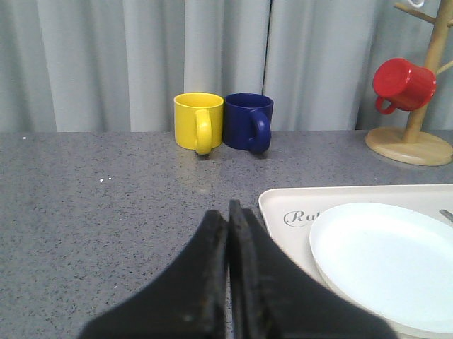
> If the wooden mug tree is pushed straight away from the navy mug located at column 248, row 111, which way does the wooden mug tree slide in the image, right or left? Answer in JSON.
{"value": "right"}
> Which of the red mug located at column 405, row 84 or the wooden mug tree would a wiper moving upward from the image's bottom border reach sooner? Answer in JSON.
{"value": "the wooden mug tree"}
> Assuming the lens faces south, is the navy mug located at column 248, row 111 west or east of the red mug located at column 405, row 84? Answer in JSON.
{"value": "east"}
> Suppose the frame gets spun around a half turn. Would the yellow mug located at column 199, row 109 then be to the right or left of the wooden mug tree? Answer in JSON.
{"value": "right"}
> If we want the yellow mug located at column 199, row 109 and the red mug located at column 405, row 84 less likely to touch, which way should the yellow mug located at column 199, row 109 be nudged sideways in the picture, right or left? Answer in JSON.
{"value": "left"}
